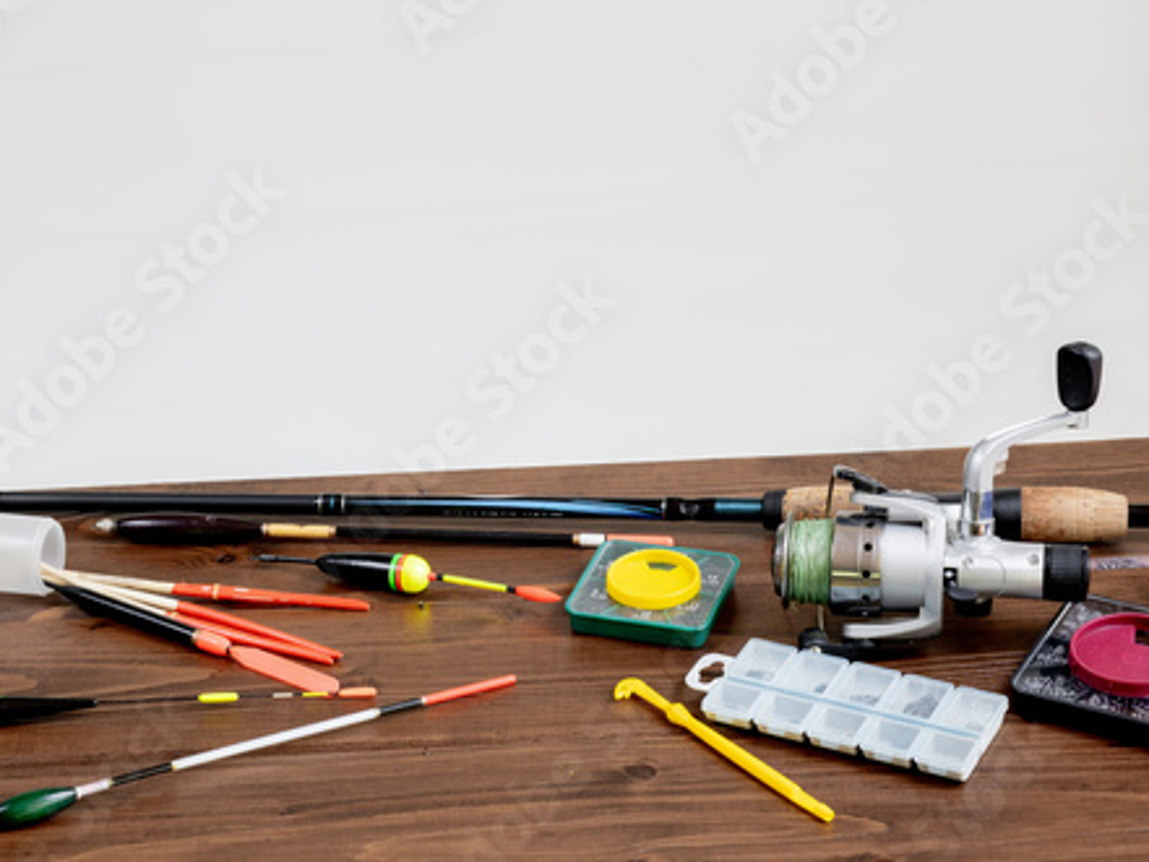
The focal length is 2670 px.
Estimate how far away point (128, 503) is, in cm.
129.1
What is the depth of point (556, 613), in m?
1.18
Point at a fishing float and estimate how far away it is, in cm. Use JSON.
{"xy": [324, 529], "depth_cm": 126.2}
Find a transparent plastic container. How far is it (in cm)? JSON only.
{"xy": [850, 707], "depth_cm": 108.4}
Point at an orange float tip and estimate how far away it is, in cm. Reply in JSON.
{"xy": [285, 670], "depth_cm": 114.4}
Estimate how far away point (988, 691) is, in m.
1.10
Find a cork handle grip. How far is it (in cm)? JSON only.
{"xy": [1072, 514], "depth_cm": 120.5}
